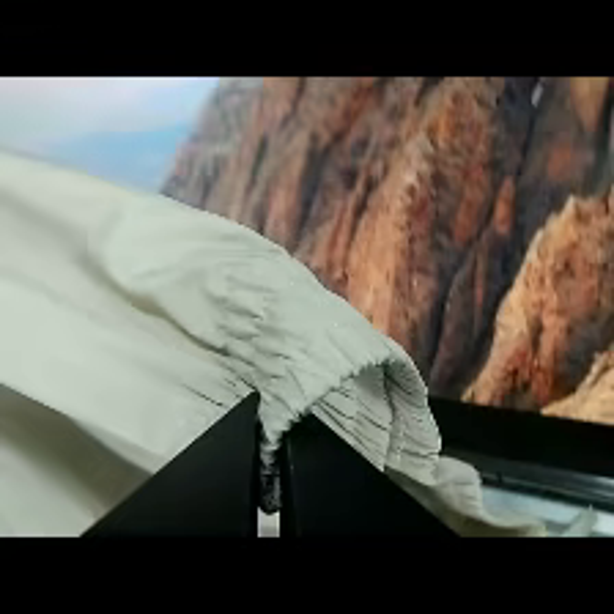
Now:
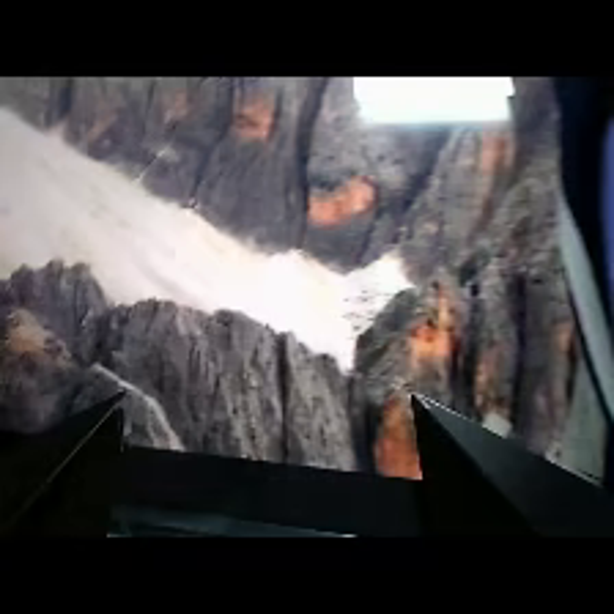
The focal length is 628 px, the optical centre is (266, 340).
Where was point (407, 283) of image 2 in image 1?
out of view
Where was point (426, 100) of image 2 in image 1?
out of view
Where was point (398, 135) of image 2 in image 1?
out of view
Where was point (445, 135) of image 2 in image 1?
out of view
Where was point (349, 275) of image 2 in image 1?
out of view
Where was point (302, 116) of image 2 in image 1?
out of view
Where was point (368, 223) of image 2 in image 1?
out of view
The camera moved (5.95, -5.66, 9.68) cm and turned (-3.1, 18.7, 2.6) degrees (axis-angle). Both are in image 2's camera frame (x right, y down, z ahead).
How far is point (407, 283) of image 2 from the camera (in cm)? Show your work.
Match in image 1: out of view, so can't triangulate
Depth ≈ 37.3 cm
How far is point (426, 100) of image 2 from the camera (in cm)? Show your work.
Match in image 1: out of view, so can't triangulate
Depth ≈ 38.5 cm
